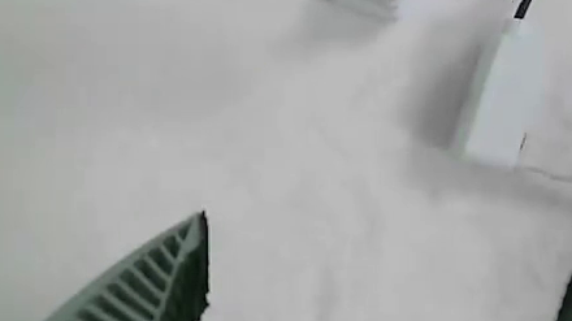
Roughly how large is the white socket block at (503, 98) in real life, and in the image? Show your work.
Physical size ≈ 5.9 cm
Edge pixels: (482, 163), (529, 23)
Size in the image = √((529 - 482)² + (163 - 23)²) = 148 px
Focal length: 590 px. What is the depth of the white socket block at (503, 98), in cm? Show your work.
Depth = focal length × physical size / size in the image = 590 × 5.9 / 148 = 23.5 cm
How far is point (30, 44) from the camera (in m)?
0.263
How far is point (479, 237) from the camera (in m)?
0.246
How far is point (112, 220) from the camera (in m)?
0.266
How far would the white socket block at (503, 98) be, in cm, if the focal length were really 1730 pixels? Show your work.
Depth = focal length × physical size / size in the image = 1730 × 5.9 / 148 = 69.0 cm
